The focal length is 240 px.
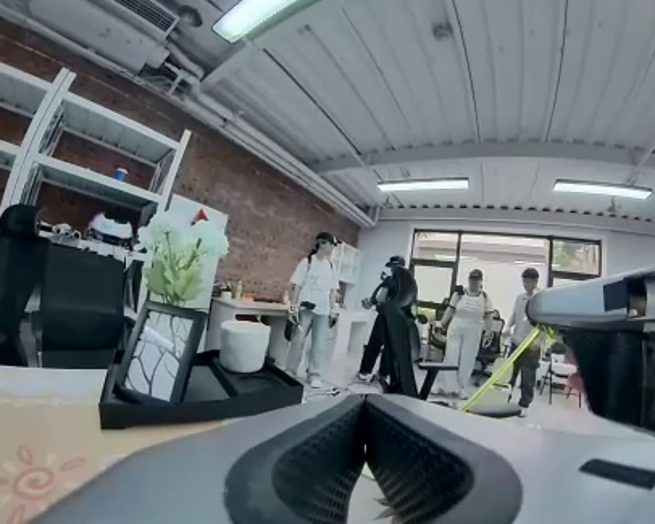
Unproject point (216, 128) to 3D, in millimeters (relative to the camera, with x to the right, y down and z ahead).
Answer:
(-1179, -1403, 2338)

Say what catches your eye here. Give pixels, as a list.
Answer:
- stick (504, 370)

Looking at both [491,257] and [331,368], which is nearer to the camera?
[331,368]

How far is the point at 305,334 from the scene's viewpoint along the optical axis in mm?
2410

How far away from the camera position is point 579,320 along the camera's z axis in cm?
10.1

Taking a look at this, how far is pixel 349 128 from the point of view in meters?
2.62

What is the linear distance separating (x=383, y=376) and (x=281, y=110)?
2812mm

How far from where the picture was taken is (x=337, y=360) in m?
3.31

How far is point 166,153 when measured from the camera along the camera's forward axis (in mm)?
1742

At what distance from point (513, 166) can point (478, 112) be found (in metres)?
1.04

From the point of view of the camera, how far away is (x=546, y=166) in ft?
6.97

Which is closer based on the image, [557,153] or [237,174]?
[557,153]

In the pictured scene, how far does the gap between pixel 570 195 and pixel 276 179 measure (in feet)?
13.60

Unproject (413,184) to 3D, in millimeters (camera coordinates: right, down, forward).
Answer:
(1045, -974, 2823)

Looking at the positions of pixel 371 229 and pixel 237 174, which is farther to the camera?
pixel 371 229

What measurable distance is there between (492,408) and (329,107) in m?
2.80

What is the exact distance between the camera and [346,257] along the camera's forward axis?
4162 mm

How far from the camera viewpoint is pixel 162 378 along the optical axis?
291mm
